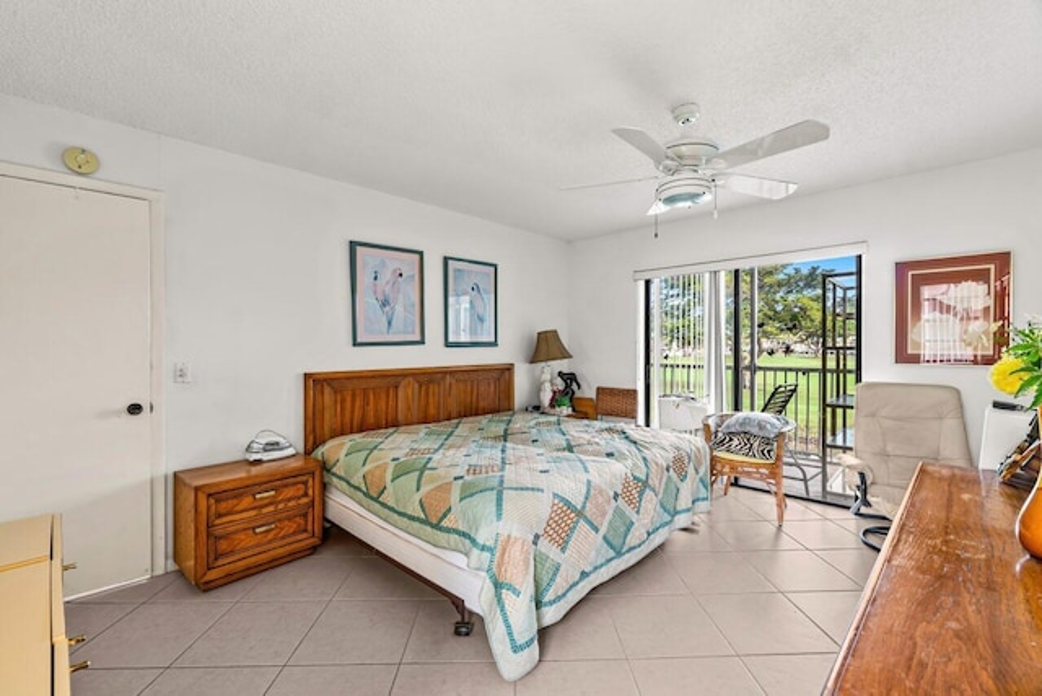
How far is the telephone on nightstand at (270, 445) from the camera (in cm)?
293.0
